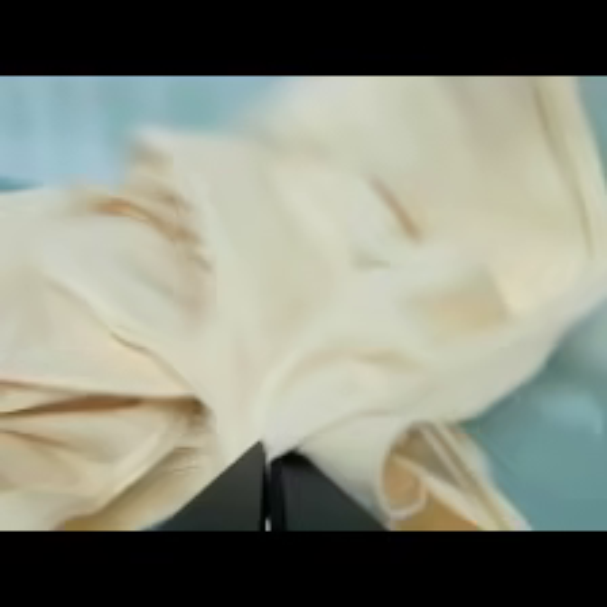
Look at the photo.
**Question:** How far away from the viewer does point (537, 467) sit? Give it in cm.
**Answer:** 25.7 centimetres.

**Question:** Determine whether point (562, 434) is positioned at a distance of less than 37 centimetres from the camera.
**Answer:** Yes.

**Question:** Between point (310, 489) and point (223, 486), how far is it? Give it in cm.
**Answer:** 2.1 centimetres.

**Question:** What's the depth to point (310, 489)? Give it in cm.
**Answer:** 15.3 centimetres.

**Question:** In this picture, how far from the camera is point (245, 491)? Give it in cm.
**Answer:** 15.2 centimetres.

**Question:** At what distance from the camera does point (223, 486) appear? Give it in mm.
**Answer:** 154 millimetres.

